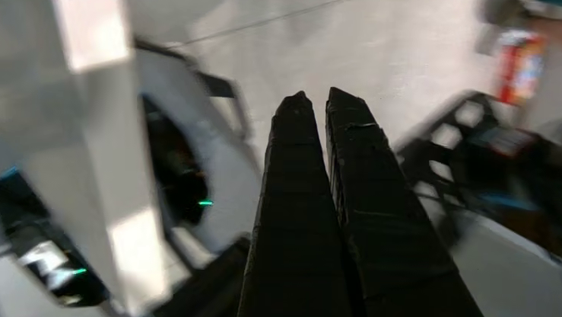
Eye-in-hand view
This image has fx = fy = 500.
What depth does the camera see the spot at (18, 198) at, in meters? approximately 0.706 m
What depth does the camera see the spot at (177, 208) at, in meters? approximately 0.891 m
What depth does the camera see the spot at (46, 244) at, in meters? approximately 0.808 m
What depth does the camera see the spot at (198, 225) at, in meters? approximately 0.937 m
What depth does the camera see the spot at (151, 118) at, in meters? approximately 0.812 m
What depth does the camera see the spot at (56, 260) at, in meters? approximately 0.832 m
